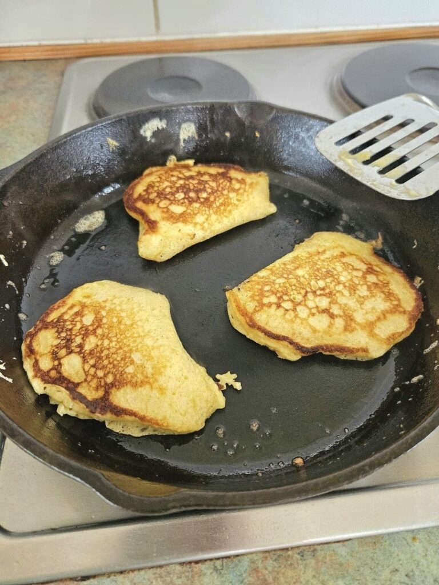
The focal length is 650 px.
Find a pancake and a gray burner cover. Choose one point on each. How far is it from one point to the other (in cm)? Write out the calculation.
Pancake: pixel (118, 363), depth ≈ 38.7 cm
Gray burner cover: pixel (168, 84), depth ≈ 58.3 cm
Offset across the image ≈ 22.9 cm
Depth offset = 58.3 − 38.7 = 19.6 cm
Total distance = √(offset across the image² + depth offset²) = √(22.9² + 19.6²) = 30.1 cm
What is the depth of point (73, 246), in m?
0.462
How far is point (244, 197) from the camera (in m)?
0.481
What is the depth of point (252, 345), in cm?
42.1
